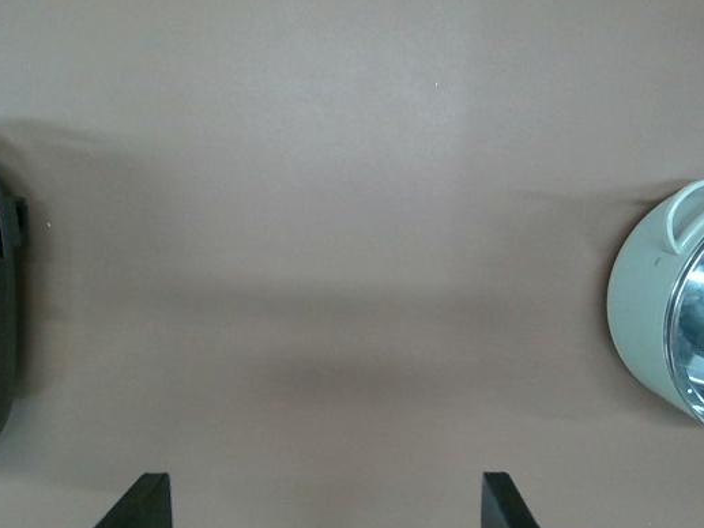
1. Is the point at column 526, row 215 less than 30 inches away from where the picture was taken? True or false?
True.
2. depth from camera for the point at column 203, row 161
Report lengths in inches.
22.3 inches.
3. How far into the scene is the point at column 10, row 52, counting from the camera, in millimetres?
557 millimetres.
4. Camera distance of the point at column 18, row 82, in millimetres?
561 millimetres.
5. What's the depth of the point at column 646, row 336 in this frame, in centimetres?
47.8 centimetres.
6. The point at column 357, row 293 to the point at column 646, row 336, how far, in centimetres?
28.8 centimetres.
